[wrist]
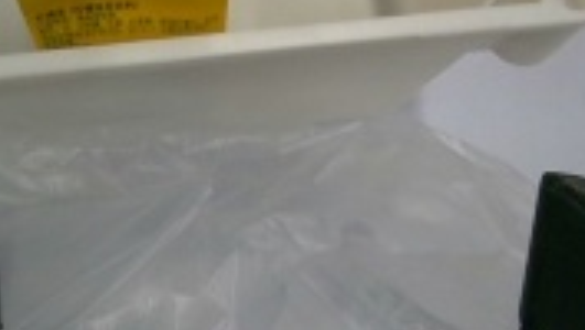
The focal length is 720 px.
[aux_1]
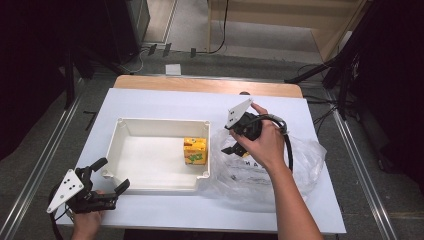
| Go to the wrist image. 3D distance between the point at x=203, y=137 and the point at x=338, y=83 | 1.3in |
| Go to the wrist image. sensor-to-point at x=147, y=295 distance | 6.1in |
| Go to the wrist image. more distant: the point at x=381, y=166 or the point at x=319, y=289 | the point at x=319, y=289 |
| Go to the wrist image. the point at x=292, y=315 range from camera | 7.0in |
